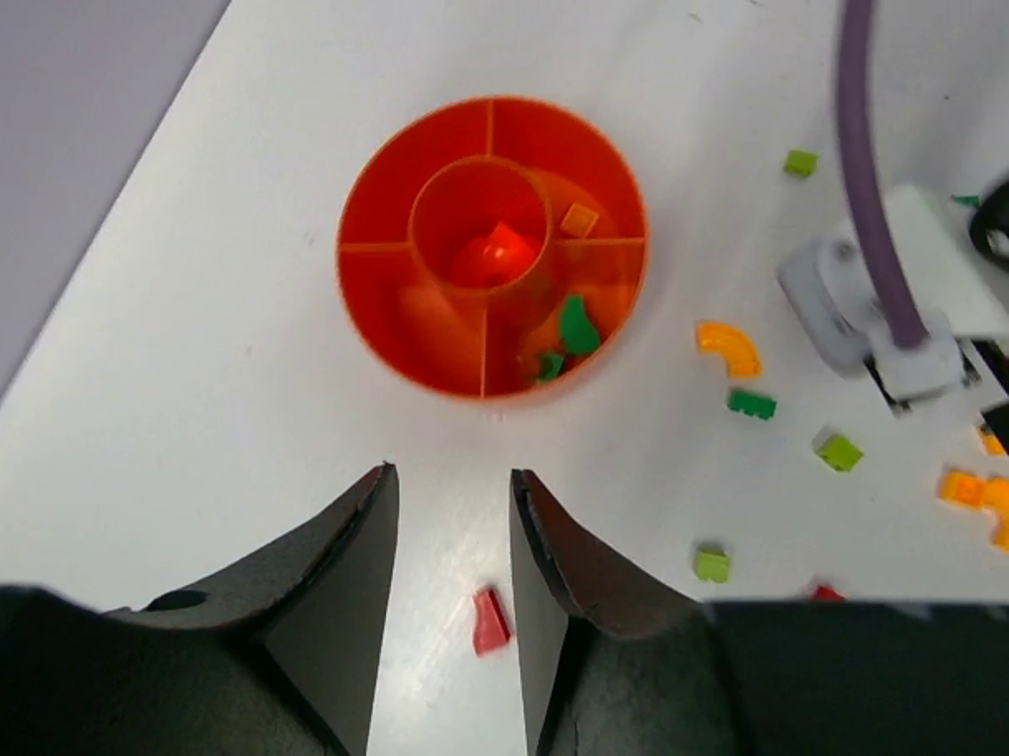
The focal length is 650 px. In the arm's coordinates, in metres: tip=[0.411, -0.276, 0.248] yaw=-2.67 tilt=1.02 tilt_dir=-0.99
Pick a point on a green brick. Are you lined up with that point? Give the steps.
Green brick: at (741, 402)
Where the gripper would land if lowered straight down: (545, 485)
Offset right in the image ~ 0.111 m
Offset up in the image ~ 0.048 m
Image right, in the arm's axes = (cos(yaw), sin(yaw)) = (cos(-2.67), sin(-2.67)) = (-0.891, -0.454)
Image up, in the arm's axes = (-sin(yaw), cos(yaw)) = (0.454, -0.891)
Move = offset right * image right + offset up * image up = 0.111 * (-0.891, -0.454) + 0.048 * (0.454, -0.891) = (-0.077, -0.093) m
Target = tip + move = (0.411, -0.276) + (-0.077, -0.093) = (0.334, -0.369) m
Distance to move = sqrt((-0.077)**2 + (-0.093)**2) = 0.121 m
Lined up (within 0.02 m)? 0.121 >= 0.02, so no
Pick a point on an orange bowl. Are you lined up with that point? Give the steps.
Orange bowl: at (499, 208)
Where the gripper would land if lowered straight down: (545, 485)
Offset right in the image ~ -0.015 m
Offset up in the image ~ 0.139 m
Image right, in the arm's axes = (cos(yaw), sin(yaw)) = (cos(-2.67), sin(-2.67)) = (-0.891, -0.454)
Image up, in the arm's axes = (-sin(yaw), cos(yaw)) = (0.454, -0.891)
Move = offset right * image right + offset up * image up = -0.015 * (-0.891, -0.454) + 0.139 * (0.454, -0.891) = (0.076, -0.117) m
Target = tip + move = (0.411, -0.276) + (0.076, -0.117) = (0.487, -0.393) m
Distance to move = sqrt(0.076**2 + (-0.117)**2) = 0.140 m
Lined up (within 0.02 m)? 0.140 >= 0.02, so no
